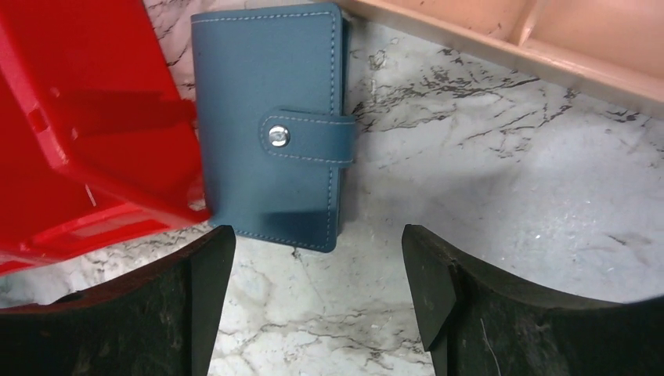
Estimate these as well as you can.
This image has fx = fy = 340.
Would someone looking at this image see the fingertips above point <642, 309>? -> Yes.
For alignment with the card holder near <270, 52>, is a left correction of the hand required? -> yes
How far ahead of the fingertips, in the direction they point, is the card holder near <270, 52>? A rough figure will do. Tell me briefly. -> Something like 2 in.
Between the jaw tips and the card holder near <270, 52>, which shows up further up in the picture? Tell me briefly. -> The card holder near <270, 52> is further up in the picture.
